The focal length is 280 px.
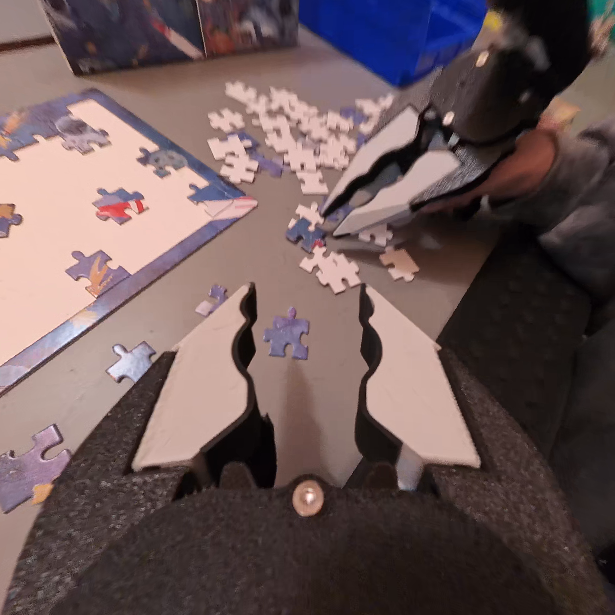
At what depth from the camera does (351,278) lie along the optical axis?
24.4cm

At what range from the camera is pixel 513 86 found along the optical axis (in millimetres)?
186

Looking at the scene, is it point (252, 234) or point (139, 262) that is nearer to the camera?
point (139, 262)

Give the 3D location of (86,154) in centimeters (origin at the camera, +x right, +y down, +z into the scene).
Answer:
(-19.2, -13.3, 25.6)

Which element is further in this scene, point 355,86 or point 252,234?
point 355,86

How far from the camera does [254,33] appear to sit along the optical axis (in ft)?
1.252

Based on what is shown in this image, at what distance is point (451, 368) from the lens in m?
0.083

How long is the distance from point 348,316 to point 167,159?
222 millimetres

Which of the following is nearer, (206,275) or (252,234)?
(206,275)

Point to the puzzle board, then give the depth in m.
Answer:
(149, 279), 0.210 m

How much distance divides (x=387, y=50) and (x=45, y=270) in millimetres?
488

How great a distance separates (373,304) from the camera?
0.116m

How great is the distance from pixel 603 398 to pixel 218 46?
0.526 meters

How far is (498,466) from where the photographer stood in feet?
0.193

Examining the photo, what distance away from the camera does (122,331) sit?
18.9 centimetres

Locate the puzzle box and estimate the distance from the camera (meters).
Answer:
(157, 22), 0.314 meters

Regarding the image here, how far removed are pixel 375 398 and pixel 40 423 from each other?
0.190m

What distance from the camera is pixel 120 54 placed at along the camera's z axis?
0.311 m

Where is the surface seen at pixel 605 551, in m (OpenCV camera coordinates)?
(0.153, 0.126, 0.140)

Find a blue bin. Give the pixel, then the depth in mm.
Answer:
(377, 22), 392 mm
